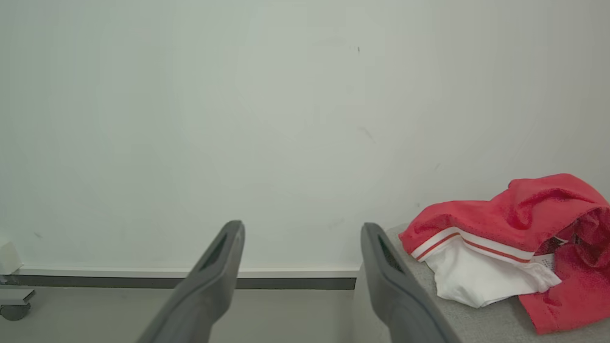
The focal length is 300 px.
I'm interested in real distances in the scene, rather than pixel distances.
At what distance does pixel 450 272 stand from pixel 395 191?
396 mm

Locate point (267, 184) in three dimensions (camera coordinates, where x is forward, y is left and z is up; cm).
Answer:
(70.6, 8.9, -3.0)

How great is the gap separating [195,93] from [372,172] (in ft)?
1.374

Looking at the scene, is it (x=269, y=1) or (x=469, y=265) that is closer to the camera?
(x=469, y=265)

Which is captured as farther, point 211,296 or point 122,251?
point 122,251

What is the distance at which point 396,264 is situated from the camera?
88mm

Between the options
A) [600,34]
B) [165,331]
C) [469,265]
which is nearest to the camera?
[165,331]

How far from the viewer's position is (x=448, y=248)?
334 mm

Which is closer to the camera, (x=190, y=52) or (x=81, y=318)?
(x=190, y=52)

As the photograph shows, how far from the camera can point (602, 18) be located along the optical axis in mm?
550

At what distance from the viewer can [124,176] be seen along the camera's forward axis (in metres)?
0.723

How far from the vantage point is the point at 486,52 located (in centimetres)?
58.8

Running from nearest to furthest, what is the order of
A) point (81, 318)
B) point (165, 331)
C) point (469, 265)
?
1. point (165, 331)
2. point (469, 265)
3. point (81, 318)

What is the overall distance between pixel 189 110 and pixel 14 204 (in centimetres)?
58.0

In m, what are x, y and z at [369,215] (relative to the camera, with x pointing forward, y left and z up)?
(0.714, -0.154, -0.107)

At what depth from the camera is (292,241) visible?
0.752m

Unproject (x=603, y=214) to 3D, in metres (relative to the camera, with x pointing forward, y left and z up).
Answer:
(0.238, -0.252, -0.035)

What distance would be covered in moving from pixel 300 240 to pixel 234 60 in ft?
1.431

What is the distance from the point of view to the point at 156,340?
6.0cm

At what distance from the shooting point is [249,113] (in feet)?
2.155

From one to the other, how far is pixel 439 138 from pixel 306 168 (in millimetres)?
293

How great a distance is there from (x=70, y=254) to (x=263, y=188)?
2.000 feet

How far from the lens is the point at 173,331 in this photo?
63 millimetres
